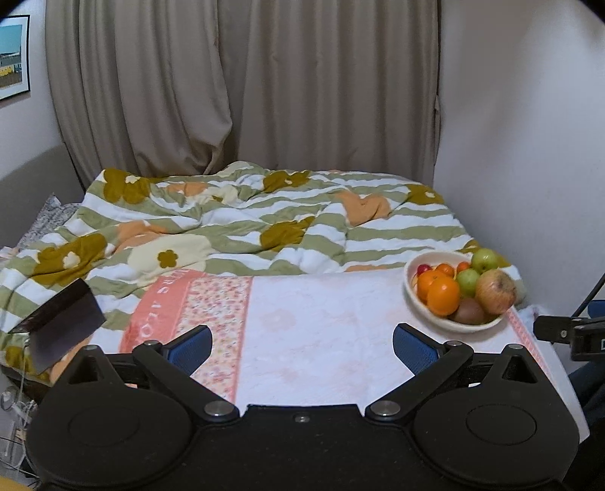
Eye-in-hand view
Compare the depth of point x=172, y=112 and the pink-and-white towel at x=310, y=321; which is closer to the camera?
the pink-and-white towel at x=310, y=321
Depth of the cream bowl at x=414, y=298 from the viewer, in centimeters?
40.5 cm
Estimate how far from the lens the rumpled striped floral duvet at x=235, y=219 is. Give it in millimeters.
984 mm
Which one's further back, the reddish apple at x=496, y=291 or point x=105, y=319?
point x=105, y=319
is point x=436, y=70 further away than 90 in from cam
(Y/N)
N
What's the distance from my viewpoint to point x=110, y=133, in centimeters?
117.4 cm
